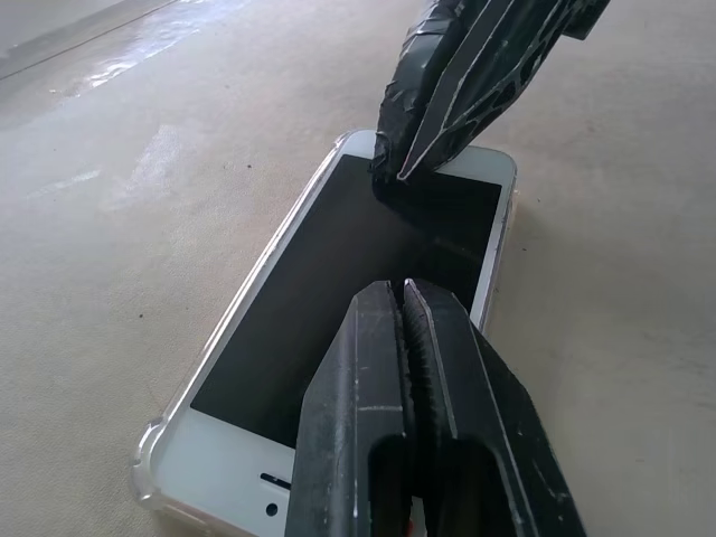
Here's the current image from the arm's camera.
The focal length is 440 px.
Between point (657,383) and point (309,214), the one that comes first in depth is point (657,383).
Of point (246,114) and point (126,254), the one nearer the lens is point (126,254).
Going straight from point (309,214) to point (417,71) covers 4.9 cm.
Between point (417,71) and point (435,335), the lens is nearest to point (435,335).
